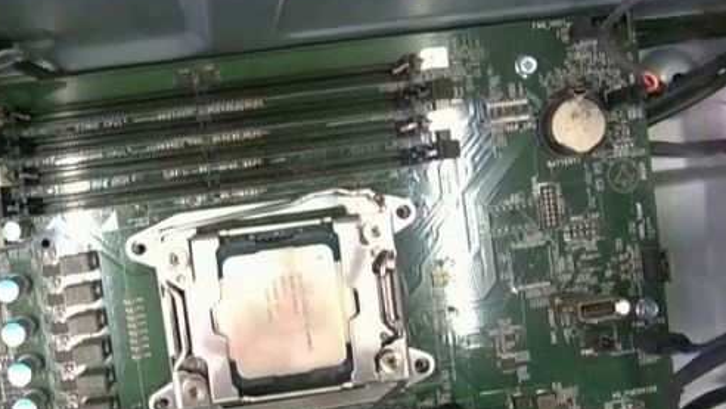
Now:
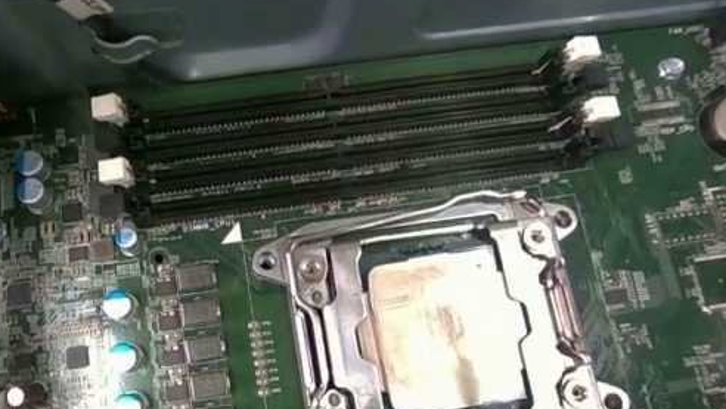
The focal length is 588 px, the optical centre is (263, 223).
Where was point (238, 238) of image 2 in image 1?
[114, 226]
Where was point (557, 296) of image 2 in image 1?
[387, 281]
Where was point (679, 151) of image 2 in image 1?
[519, 147]
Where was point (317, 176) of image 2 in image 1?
[186, 169]
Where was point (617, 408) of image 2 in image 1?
[424, 369]
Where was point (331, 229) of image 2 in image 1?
[196, 221]
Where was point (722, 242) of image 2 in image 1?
[540, 232]
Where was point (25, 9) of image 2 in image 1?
out of view
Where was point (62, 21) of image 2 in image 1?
out of view
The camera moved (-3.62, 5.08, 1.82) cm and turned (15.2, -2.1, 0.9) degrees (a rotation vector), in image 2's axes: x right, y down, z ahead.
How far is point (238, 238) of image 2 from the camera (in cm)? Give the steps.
In image 1: (114, 226)
Lens distortion: small
Without the rotation = (114, 226) rotated by (-15.2, 2.1, -0.9) degrees = (133, 388)
Shift in y = 388 − 238 = 150 px
Pixels from centre = 388 − 223 = 165 px
Depth = (focal length × move down − pixels from centre × move ahead) ÷ shift = (588 × 5.08 − 165 × 1.82) ÷ 150 = (2987.04 − 300.3) ÷ 150 = 2686.74 ÷ 150 = 17.9 cm
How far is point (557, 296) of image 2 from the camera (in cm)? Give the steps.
In image 1: (387, 281)
Lens distortion: small
Without the rotation = (387, 281) rotated by (-15.2, 2.1, -0.9) degrees = (421, 446)
Shift in y = 446 − 296 = 150 px
Pixels from centre = 446 − 223 = 223 px
Depth = (focal length × move down − pixels from centre × move ahead) ÷ shift = (588 × 5.08 − 223 × 1.82) ÷ 150 = (2987.04 − 405.86) ÷ 150 = 2581.18 ÷ 150 = 17.2 cm
